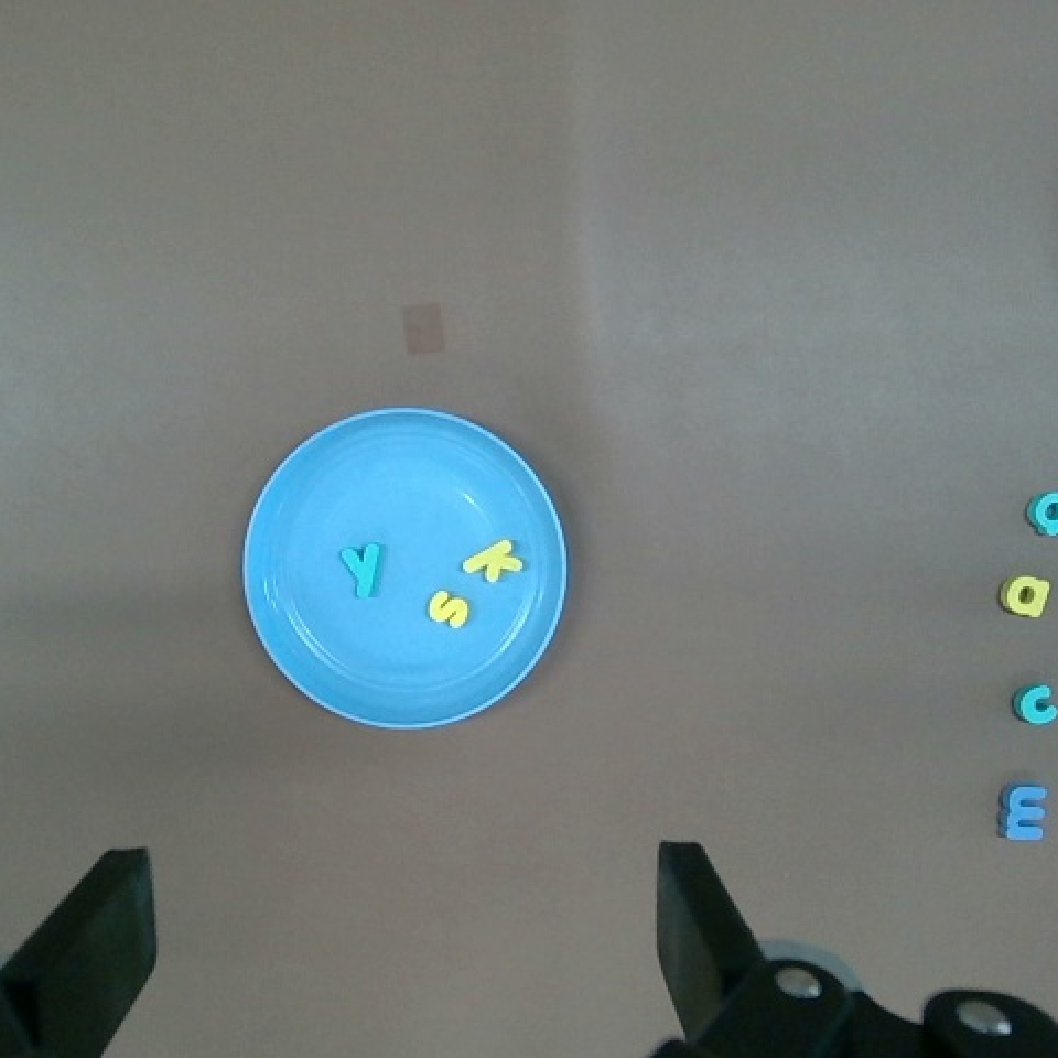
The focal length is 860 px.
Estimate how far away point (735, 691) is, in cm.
55.2
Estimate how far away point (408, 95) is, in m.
0.512
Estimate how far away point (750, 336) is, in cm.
52.7
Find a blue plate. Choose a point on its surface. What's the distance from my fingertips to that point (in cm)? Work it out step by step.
Where the fingertips would meet: at (409, 861), depth ≈ 16.4 cm
Blue plate: at (325, 640), depth ≈ 54.1 cm
Forward = object depth − fingertip depth = 54.1 − 16.4 = 37.7 cm
Right of the fingertips ≈ -7.7 cm
Down from the fingertips ≈ 0.2 cm
Total distance = √(forward² + right² + down²) = √(37.7² + (-7.7)² + 0.2²) = 38.5 cm
